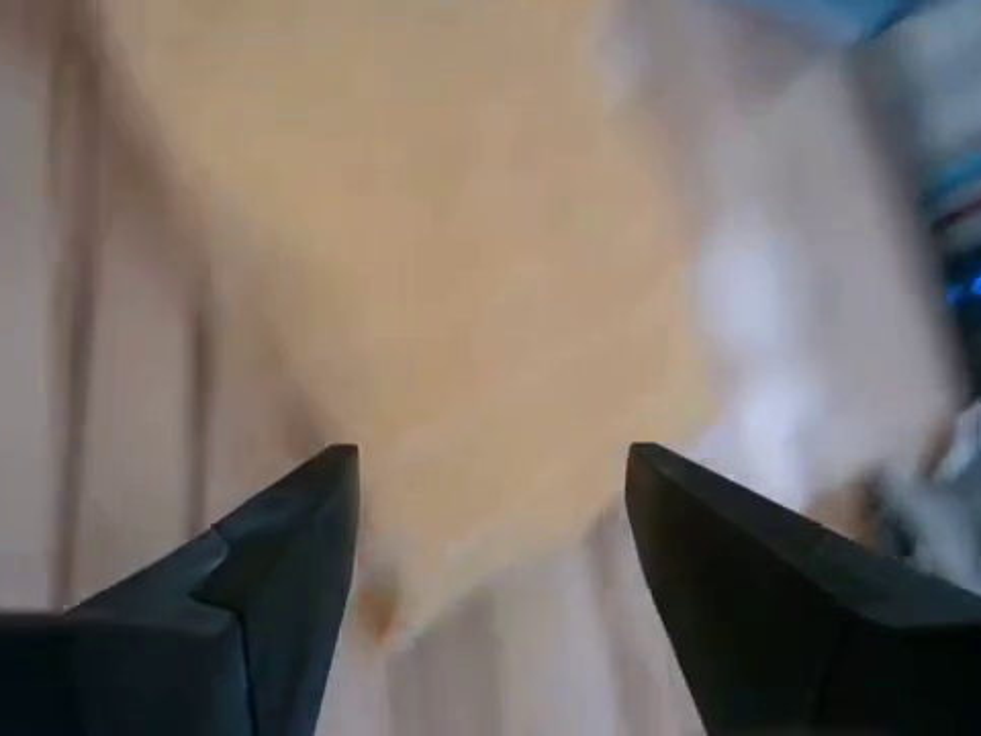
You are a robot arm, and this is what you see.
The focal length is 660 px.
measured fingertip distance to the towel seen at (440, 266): 0.150 m.
